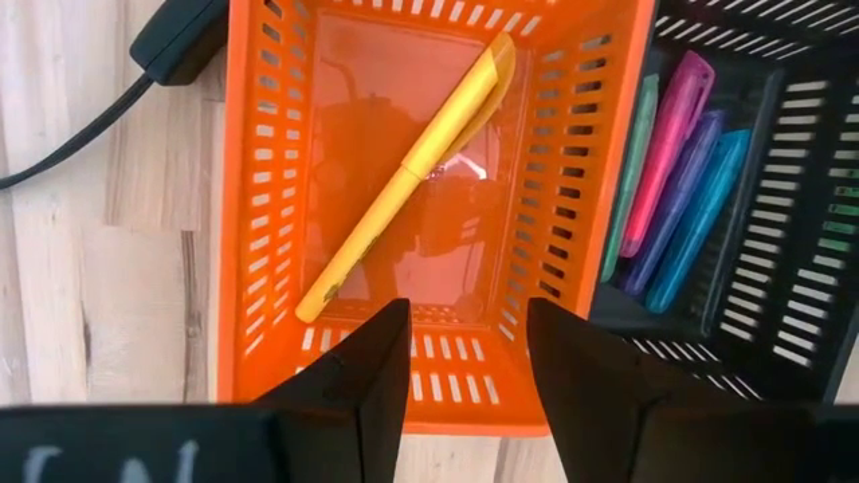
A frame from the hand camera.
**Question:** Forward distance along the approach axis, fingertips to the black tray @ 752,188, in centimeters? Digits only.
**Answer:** 9.9

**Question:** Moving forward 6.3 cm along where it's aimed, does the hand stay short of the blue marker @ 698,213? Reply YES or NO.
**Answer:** YES.

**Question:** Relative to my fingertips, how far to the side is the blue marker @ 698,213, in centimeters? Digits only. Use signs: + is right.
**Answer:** 10.7

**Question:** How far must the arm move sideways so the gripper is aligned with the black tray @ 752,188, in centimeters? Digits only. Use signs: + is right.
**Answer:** 13.6

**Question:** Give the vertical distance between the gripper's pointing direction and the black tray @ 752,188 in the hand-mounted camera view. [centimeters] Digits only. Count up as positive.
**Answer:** 1.2

